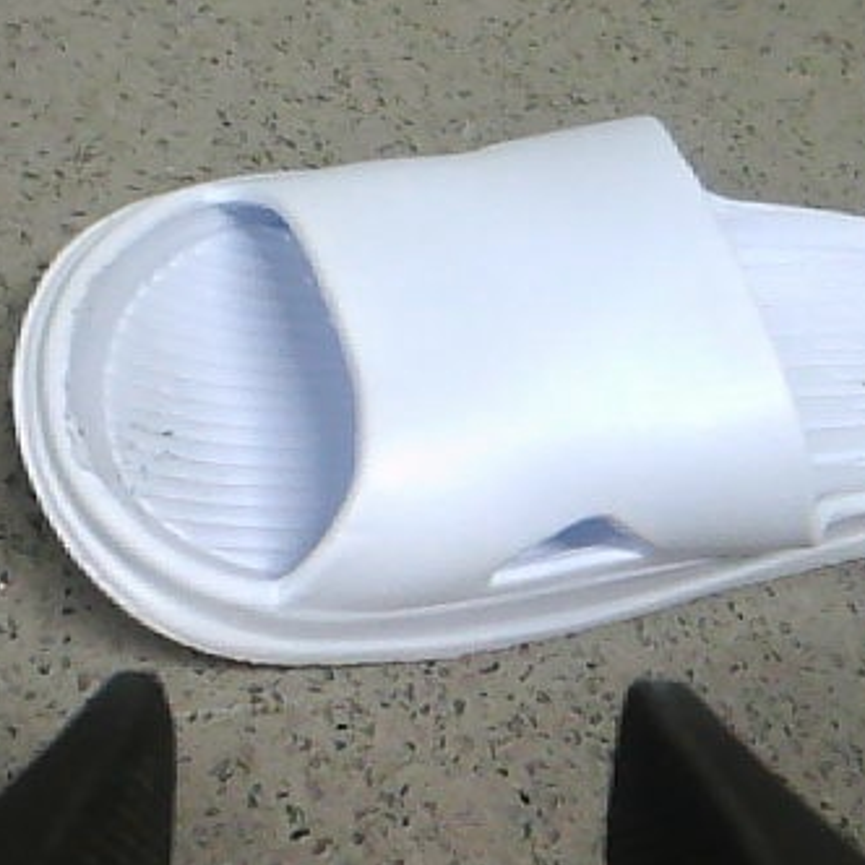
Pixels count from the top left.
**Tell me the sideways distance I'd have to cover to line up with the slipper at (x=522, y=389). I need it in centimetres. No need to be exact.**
right 2 cm

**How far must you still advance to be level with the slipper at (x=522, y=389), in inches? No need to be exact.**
4 in

